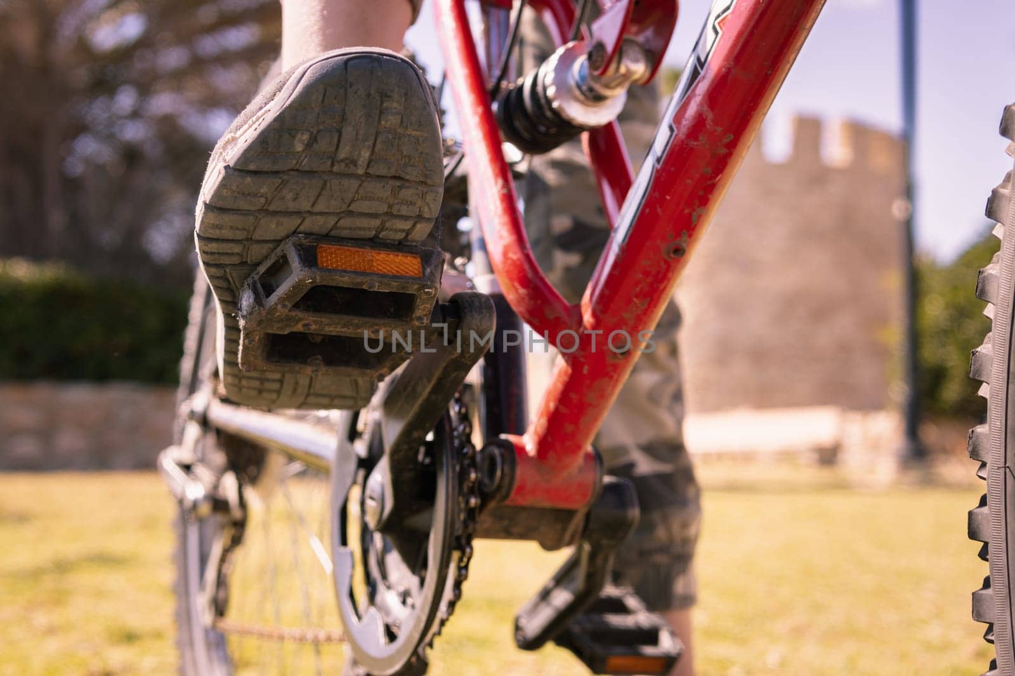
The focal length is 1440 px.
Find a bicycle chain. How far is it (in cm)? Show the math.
Position in the image: (460, 544)
Endpoints: (283, 642), (478, 479)
Size in the image = sqrt((478 - 283)^2 + (642 - 479)^2) = 254 px
True size: about 13.1 cm
Depth = focal length * true size / size in the image = 1440 * 13.1 / 254 = 74.3 cm
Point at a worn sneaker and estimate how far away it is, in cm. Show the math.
Position in the image: (324, 231)
Endpoints: (287, 407), (360, 48)
Size in the image = sqrt((360 - 287)^2 + (407 - 48)^2) = 366 px
True size: about 16.7 cm
Depth = focal length * true size / size in the image = 1440 * 16.7 / 366 = 65.7 cm
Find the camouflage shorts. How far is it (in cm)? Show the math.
Position in the image: (653, 376)
Endpoints: (535, 14), (681, 607)
Size in the image = sqrt((681 - 535)^2 + (607 - 14)^2) = 611 px
True size: about 40.0 cm
Depth = focal length * true size / size in the image = 1440 * 40.0 / 611 = 94.3 cm
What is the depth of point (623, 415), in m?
0.94
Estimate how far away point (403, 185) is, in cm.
65.3
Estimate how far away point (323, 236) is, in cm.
66.2
